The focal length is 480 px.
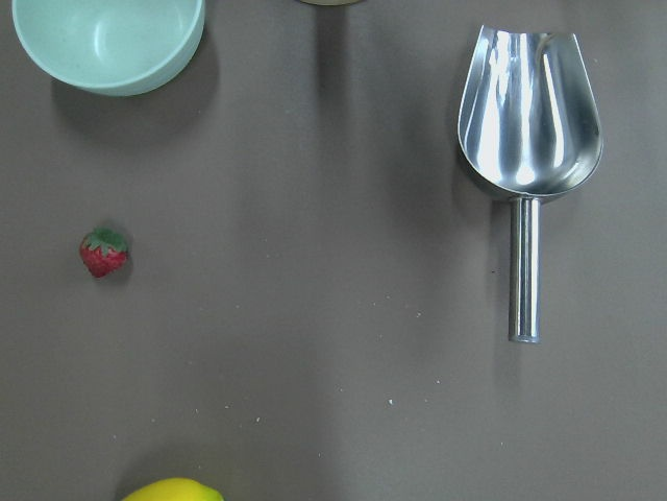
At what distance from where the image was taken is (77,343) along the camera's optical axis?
36.2cm

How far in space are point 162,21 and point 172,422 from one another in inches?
12.10

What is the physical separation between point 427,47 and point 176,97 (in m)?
0.201

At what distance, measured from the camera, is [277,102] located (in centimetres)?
37.6

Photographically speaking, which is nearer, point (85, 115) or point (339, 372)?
point (339, 372)

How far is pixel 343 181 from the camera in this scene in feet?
1.205

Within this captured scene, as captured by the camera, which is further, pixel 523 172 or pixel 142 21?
pixel 142 21

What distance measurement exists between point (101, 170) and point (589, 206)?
0.372 meters

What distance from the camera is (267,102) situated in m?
0.376

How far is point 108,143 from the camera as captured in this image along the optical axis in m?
0.378

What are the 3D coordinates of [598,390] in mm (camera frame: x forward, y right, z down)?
(342, 188, 101)

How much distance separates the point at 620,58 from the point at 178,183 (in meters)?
0.353

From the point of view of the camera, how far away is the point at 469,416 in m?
0.345

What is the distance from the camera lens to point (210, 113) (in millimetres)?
377

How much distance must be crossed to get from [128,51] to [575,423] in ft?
1.427

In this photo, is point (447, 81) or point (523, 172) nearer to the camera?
point (523, 172)

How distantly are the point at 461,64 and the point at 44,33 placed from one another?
0.309 metres

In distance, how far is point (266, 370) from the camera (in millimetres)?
354

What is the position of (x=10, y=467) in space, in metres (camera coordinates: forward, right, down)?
(0.354, -0.239, 0.161)

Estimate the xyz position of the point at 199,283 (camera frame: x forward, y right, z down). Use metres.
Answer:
(0.363, -0.102, 0.026)

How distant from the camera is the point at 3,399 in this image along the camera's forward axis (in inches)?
14.15
